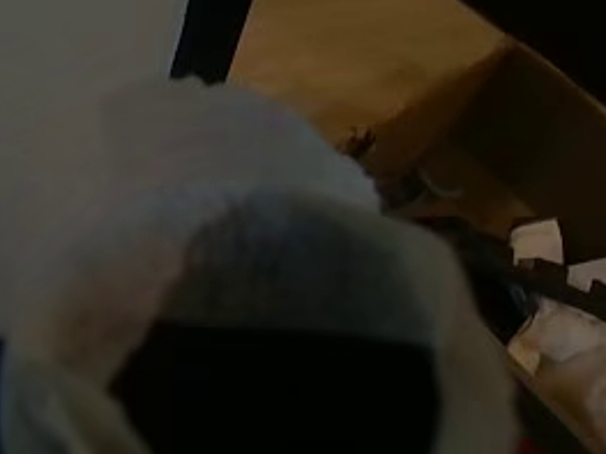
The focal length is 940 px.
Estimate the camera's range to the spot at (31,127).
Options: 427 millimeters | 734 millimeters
427 millimeters
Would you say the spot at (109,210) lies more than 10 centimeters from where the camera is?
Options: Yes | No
No
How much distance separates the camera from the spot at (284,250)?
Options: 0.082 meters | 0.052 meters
0.082 meters
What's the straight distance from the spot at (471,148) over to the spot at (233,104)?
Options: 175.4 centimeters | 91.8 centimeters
91.8 centimeters
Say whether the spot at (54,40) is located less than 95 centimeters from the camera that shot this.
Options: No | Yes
Yes
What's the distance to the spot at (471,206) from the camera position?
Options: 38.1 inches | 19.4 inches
38.1 inches
